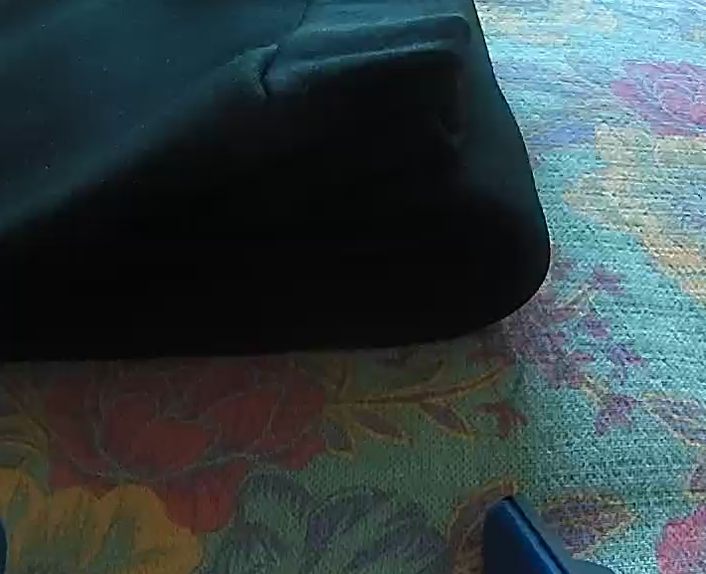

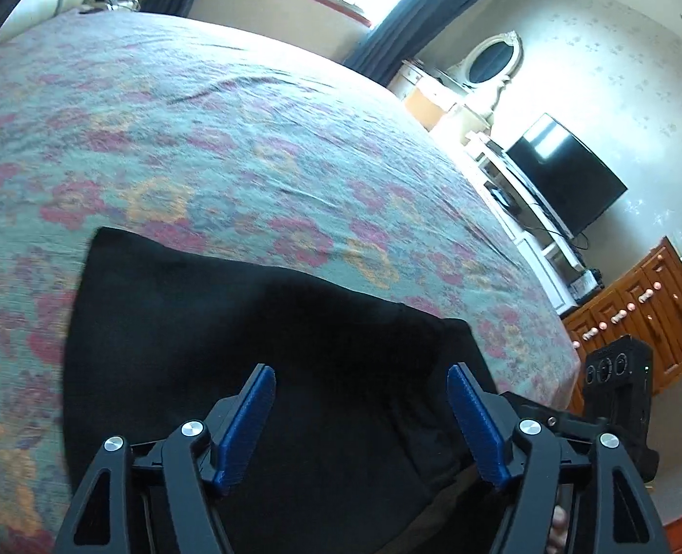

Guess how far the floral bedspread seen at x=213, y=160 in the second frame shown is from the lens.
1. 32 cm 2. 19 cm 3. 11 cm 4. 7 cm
1.
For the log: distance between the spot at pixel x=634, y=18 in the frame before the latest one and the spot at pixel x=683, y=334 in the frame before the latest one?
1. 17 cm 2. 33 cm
1.
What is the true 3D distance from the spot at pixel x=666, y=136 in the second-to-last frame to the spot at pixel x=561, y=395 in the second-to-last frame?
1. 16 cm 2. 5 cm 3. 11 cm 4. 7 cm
3.
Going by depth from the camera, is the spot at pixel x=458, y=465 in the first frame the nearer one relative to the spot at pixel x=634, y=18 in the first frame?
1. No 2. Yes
2.
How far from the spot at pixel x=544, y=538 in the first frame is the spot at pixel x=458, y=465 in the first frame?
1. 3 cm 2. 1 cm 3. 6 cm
1.
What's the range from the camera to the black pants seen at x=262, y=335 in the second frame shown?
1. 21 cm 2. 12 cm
1.
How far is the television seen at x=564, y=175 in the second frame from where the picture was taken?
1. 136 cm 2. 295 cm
1.
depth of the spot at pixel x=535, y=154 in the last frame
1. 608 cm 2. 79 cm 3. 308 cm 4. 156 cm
4.
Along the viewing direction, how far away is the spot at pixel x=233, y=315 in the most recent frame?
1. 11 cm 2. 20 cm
2.
